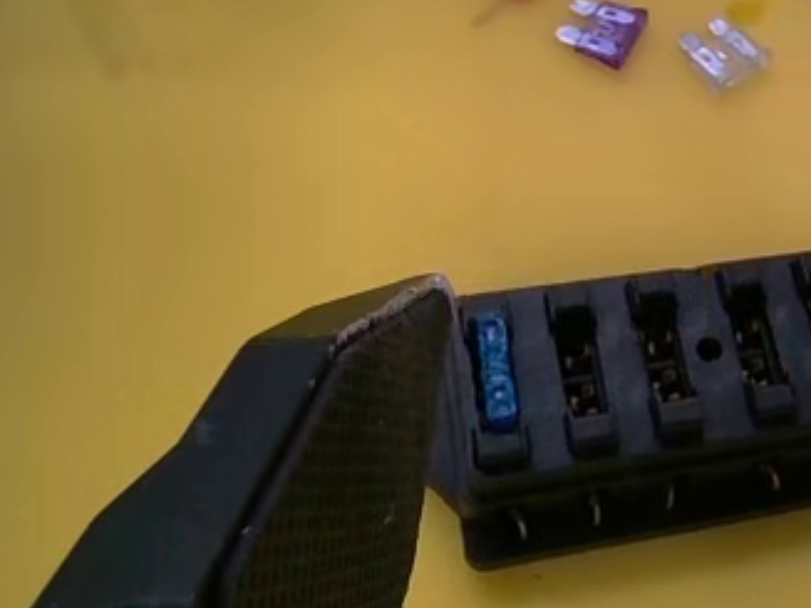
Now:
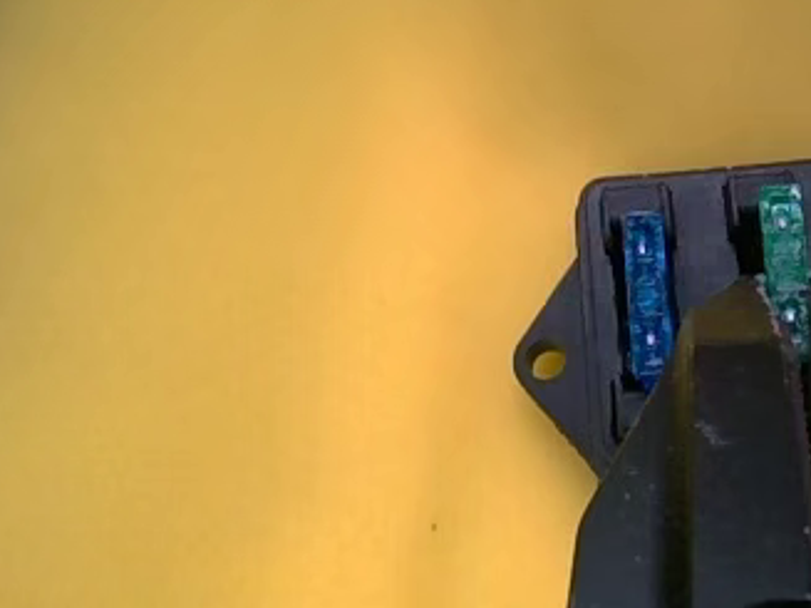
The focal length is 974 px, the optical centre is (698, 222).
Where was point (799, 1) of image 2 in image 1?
[586, 172]
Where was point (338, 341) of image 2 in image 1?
hidden
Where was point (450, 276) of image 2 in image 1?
hidden
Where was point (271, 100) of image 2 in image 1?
[177, 267]
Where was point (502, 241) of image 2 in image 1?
hidden
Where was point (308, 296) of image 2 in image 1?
hidden
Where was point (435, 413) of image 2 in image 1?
hidden
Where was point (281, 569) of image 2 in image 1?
out of view
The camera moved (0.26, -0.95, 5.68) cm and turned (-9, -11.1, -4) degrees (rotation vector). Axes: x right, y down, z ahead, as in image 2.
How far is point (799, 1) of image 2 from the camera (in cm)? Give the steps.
In image 1: (586, 172)
Lens distortion: small
Without the rotation = (586, 172) rotated by (9, 11.1, 4) degrees = (785, 15)
Disparity in x = 785 − 799 = -14 px
Pixels from centre = 785 − 698 = 87 px
Depth = (focal length × move right − pixels from centre × move ahead) ÷ disparity = (974 × 0.26 − 87 × 5.68) ÷ (-14) = (253.24 − 494.16) ÷ (-14) = -240.92 ÷ (-14) = 17.2 cm
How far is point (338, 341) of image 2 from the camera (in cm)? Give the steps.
In image 1: hidden, so can't triangulate
Depth ≈ 13.8 cm
